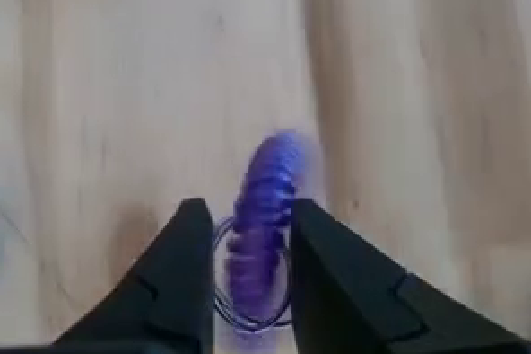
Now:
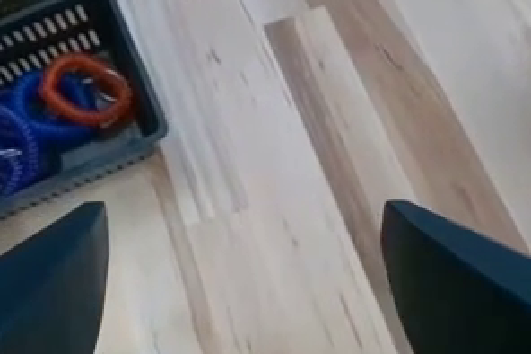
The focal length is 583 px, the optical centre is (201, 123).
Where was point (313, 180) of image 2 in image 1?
out of view
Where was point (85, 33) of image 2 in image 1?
out of view
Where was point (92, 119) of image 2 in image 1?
out of view
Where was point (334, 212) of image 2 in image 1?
out of view
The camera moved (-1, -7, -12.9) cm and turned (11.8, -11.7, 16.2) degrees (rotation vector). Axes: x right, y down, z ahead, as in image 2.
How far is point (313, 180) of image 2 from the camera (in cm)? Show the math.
In image 1: out of view, so can't triangulate
Estimated depth ≈ 34.6 cm
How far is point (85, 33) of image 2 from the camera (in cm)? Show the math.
In image 1: out of view, so can't triangulate
Estimated depth ≈ 37.9 cm
